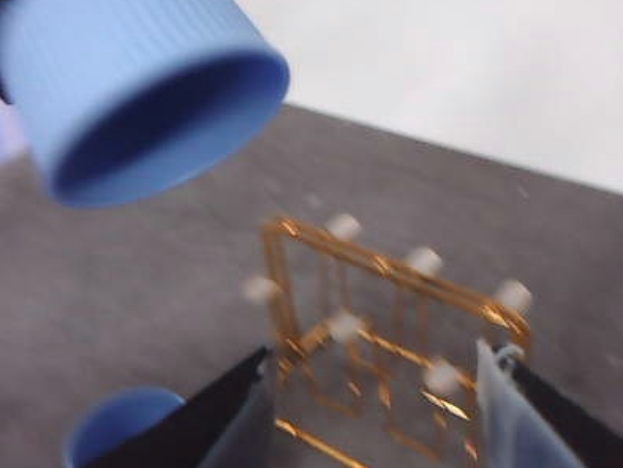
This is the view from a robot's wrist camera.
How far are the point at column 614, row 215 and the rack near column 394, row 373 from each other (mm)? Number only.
345
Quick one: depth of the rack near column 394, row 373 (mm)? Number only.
648
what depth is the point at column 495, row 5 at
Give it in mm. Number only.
803
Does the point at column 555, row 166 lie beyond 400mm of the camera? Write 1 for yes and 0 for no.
1
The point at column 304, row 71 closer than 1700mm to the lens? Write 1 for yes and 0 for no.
1
